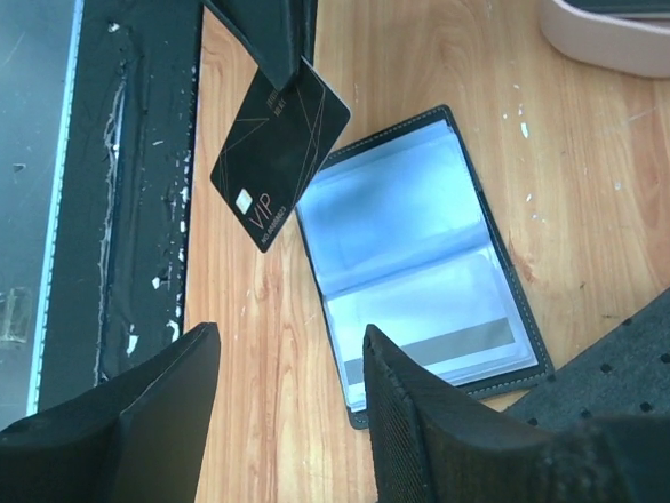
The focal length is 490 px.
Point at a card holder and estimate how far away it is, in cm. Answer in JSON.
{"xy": [412, 268], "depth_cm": 26.2}
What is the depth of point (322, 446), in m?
0.270
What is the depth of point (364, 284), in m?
0.271
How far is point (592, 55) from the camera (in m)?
0.245
